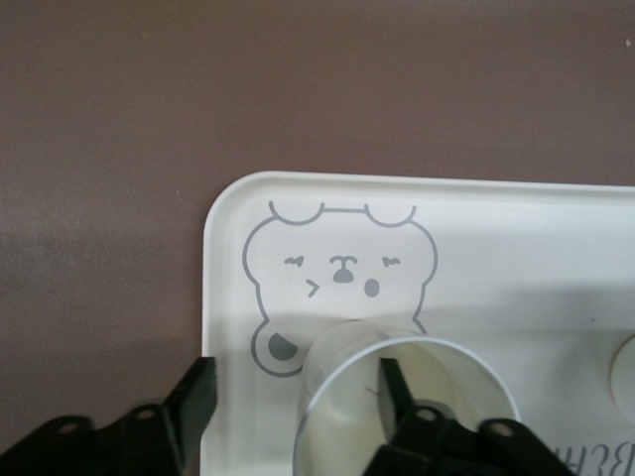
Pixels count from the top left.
What vertical correction in the tool frame aligns the tool tip with the cup at (340, 433) in inches?
Answer:
down: 1.6 in
Is the cup at (340, 433) found on the right side of the jaws from the camera's view? True or false?
Answer:
true
With 2 in more along my pointing direction, would I still be short of the cup at (340, 433)? True or false?
Answer:
false
